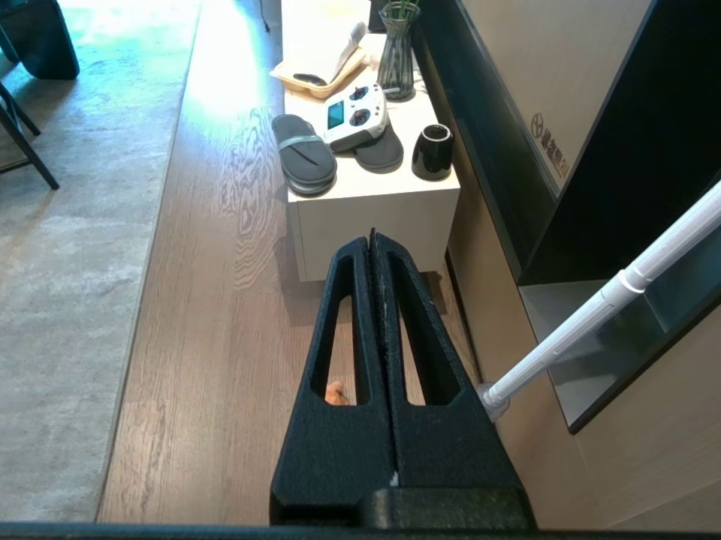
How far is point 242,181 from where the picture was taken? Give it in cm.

About 167.5 cm.

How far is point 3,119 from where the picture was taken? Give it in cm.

About 140.2 cm.

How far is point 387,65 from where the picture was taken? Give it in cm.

About 124.5 cm.

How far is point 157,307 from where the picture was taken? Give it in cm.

About 134.3 cm.

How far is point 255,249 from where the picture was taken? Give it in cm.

About 148.8 cm.

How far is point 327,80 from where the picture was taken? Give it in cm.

About 124.5 cm.

